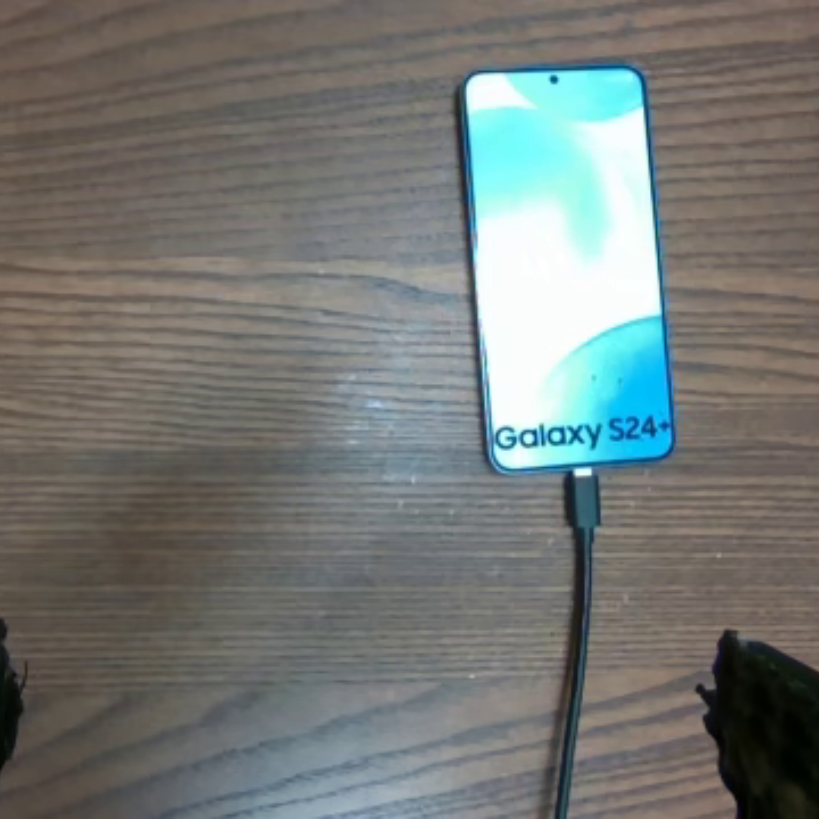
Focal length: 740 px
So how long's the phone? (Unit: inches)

6.2 inches.

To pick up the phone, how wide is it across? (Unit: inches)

2.9 inches.

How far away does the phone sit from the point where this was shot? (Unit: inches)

11.4 inches.

